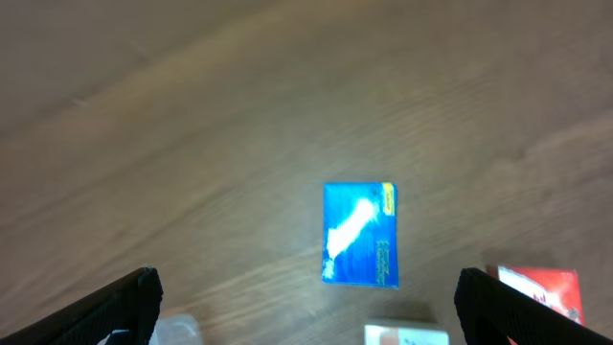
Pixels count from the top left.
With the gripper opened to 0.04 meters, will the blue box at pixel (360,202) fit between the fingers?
No
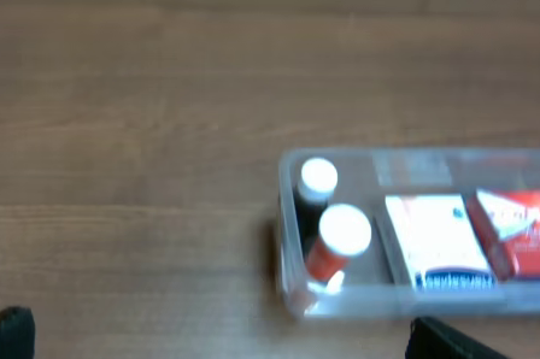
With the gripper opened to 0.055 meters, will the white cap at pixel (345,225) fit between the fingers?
Yes
